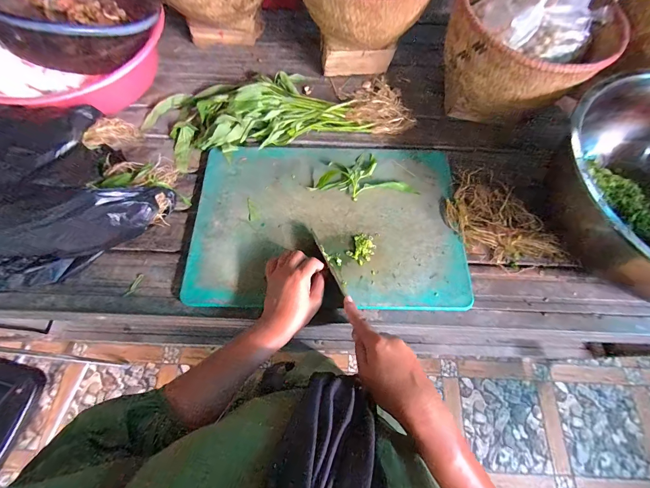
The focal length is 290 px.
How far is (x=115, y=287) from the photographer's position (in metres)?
0.469

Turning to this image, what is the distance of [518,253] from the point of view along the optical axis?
484 mm

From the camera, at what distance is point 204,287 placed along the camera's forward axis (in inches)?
17.65

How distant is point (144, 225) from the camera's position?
436 millimetres

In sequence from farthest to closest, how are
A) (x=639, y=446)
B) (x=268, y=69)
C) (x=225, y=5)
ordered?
(x=639, y=446) → (x=268, y=69) → (x=225, y=5)

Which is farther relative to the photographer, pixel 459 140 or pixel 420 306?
pixel 459 140

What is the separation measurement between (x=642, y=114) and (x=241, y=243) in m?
0.686

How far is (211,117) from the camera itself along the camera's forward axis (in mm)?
573

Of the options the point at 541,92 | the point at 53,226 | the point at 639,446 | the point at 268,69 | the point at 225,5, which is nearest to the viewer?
the point at 53,226

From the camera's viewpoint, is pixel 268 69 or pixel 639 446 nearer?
pixel 268 69

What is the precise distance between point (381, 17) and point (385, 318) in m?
0.482

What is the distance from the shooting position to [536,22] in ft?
1.477

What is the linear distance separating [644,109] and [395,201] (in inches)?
16.49

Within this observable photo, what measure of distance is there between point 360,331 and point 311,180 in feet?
0.931

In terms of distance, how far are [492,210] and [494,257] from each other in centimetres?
8.3

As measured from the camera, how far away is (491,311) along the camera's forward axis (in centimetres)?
45.9

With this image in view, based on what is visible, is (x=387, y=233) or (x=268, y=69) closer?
(x=387, y=233)

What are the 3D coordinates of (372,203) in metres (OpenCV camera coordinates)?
(0.082, -0.070, 0.503)

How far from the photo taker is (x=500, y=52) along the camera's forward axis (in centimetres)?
42.7

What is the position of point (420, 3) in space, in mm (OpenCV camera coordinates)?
(155, -391, 474)

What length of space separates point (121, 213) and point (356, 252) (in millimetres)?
347

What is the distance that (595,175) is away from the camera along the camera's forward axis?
0.522 metres

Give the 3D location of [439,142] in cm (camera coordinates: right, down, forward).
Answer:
(22.2, -19.6, 56.3)
